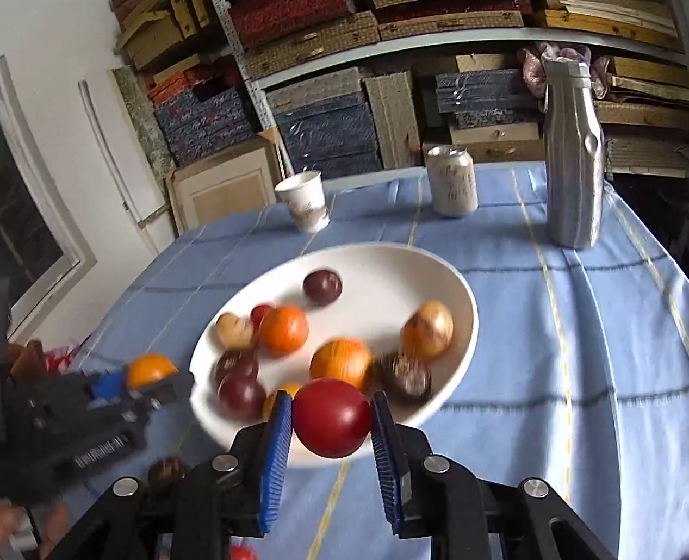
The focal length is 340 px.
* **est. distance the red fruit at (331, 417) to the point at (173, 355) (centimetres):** 33.4
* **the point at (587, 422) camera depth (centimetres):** 17.0
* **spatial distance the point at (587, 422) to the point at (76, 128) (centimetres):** 179.3
